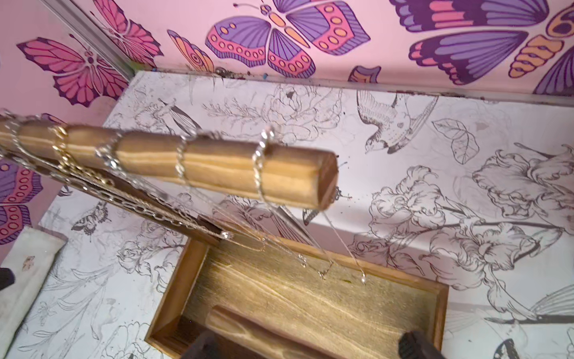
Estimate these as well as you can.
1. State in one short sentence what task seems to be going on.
The gripper seems to be handling necklaces or chains on a wooden jewelry stand.
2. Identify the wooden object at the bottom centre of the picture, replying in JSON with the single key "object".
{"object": "wooden tray"}
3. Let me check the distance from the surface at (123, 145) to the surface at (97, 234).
18.1 in
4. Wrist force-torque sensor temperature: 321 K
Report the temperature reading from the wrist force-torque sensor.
321 K
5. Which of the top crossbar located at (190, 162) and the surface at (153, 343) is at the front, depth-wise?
The top crossbar located at (190, 162)
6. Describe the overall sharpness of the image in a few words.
Slightly soft and grainy
